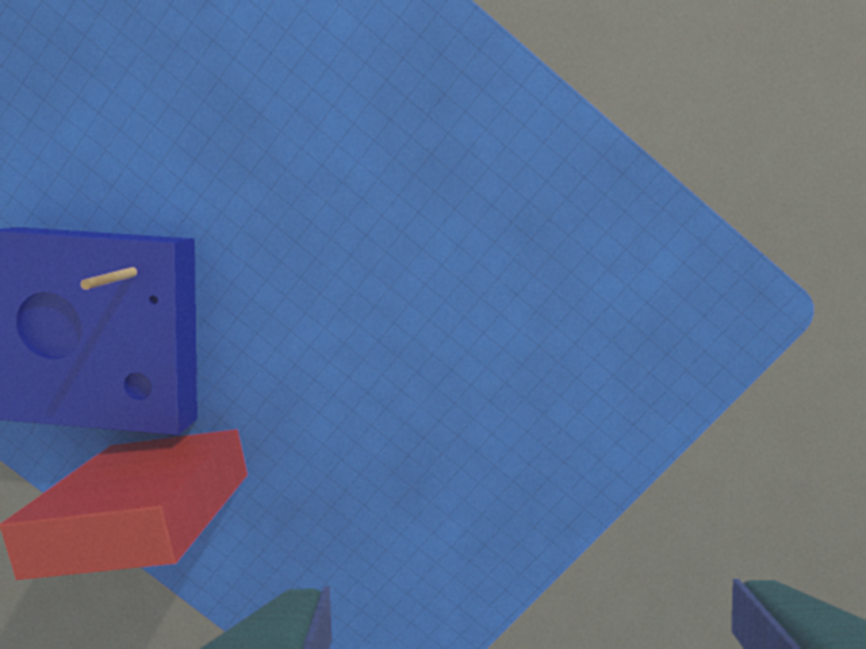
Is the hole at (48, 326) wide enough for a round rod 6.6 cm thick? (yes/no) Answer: No.
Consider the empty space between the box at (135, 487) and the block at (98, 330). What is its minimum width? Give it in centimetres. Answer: 0.8
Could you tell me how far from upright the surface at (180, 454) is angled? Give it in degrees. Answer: 0
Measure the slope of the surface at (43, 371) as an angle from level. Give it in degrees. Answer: 0
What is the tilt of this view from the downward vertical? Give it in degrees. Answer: 13
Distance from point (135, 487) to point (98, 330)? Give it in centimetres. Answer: 8.3
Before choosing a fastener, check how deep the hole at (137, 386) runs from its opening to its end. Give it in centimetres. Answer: 0.5
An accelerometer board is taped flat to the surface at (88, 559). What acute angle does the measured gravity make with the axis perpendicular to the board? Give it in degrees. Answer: 0
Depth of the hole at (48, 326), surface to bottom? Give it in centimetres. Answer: 0.5
